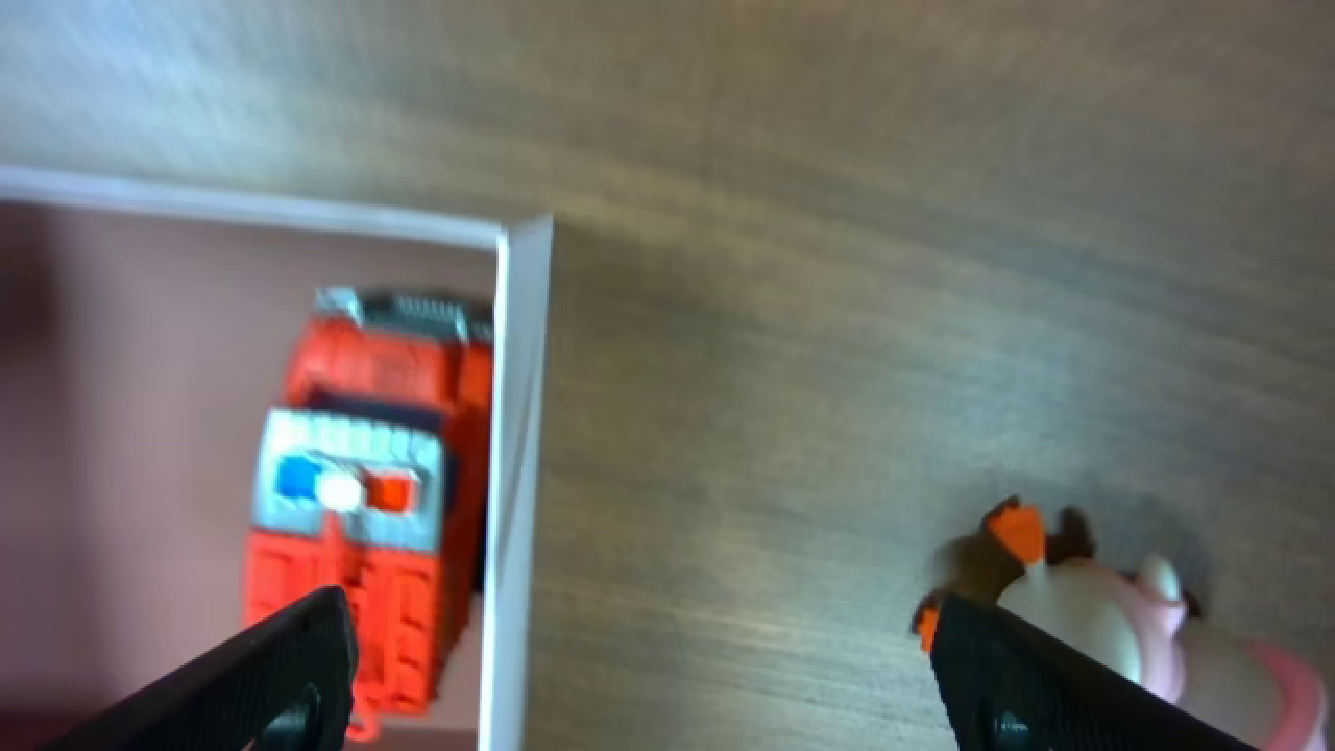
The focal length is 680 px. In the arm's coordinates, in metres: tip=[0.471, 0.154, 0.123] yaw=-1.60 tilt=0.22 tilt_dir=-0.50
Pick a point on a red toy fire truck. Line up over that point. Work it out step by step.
Red toy fire truck: at (368, 520)
Going straight down, the gripper lands at: (622, 388)
Error right in the picture ≈ -0.060 m
Error up in the picture ≈ -0.012 m
Picture right, in the arm's axes = (cos(yaw), sin(yaw)) = (cos(-1.60), sin(-1.60)) = (-0.029, -1.000)
Picture up, in the arm's axes = (-sin(yaw), cos(yaw)) = (1.000, -0.029)
Move = error right · picture right + error up · picture up = -0.060 · (-0.029, -1.000) + (-0.012) · (1.000, -0.029) = (-0.010, 0.060) m
Target = tip + move = (0.471, 0.154) + (-0.010, 0.060) = (0.461, 0.214) m
Length of the move = √((-0.010)² + 0.060²) = 0.061 m
Lined up before the move (within 0.02 m)? 0.061 ≥ 0.02, so no
